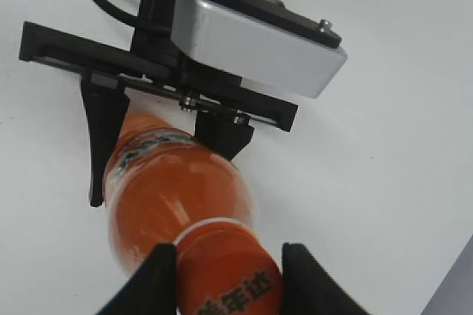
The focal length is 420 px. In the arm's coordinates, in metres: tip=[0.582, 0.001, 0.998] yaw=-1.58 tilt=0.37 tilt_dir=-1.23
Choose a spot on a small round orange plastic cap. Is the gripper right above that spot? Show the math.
Small round orange plastic cap: pixel (228, 296)
Going straight down, the gripper lands at: (230, 278)
Error right in the image ≈ -0.005 m
Error up in the image ≈ 0.002 m
Image right, in the arm's axes = (cos(yaw), sin(yaw)) = (cos(-1.58), sin(-1.58)) = (-0.009, -1.000)
Image up, in the arm's axes = (-sin(yaw), cos(yaw)) = (1.000, -0.009)
Move = error right * image right + error up * image up = -0.005 * (-0.009, -1.000) + 0.002 * (1.000, -0.009) = (0.002, 0.005) m
Goal = tip + move = (0.582, 0.001) + (0.002, 0.005) = (0.584, 0.006) m
Length of the move = sqrt(0.002^2 + 0.005^2) = 0.005 m
Lined up (within 0.02 m)? 0.005 < 0.02, so yes
